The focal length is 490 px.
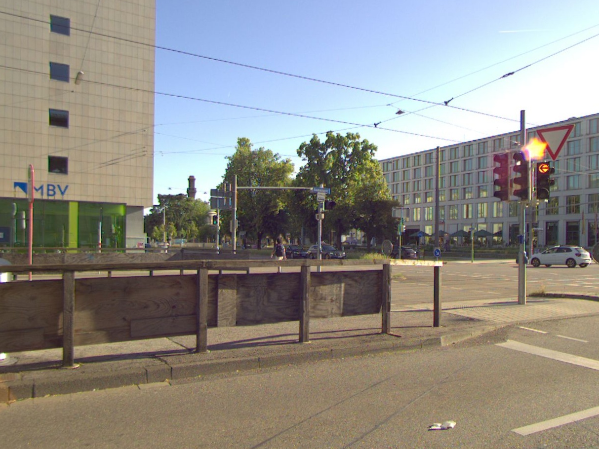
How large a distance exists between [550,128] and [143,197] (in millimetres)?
33332

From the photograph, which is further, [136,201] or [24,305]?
[136,201]

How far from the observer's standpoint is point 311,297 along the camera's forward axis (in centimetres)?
664

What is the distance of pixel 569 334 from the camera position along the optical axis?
7.71 meters

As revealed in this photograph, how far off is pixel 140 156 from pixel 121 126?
8.46ft

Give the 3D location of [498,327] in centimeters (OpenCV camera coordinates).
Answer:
(332, 166, 808)

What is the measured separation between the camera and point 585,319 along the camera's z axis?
904cm

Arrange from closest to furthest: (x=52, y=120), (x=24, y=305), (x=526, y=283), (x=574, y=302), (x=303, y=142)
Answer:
1. (x=24, y=305)
2. (x=574, y=302)
3. (x=526, y=283)
4. (x=52, y=120)
5. (x=303, y=142)

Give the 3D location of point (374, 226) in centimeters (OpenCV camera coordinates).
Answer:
(918, 24, 5995)

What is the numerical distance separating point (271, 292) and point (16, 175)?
3477 cm

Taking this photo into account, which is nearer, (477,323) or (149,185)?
(477,323)

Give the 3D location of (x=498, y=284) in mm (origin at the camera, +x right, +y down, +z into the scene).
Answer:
(6618, 1951, 16146)

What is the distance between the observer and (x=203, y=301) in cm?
577

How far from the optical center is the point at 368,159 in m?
69.7

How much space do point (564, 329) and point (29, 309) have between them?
796 centimetres

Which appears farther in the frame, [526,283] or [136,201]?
[136,201]

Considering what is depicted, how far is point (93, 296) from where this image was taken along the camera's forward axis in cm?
521

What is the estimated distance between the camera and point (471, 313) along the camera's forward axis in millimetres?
9481

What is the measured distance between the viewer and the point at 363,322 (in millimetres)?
7876

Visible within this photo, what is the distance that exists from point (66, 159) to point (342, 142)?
128 feet

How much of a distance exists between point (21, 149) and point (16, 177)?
1.97 metres

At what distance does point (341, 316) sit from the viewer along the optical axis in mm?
8452

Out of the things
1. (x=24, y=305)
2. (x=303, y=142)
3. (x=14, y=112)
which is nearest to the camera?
(x=24, y=305)
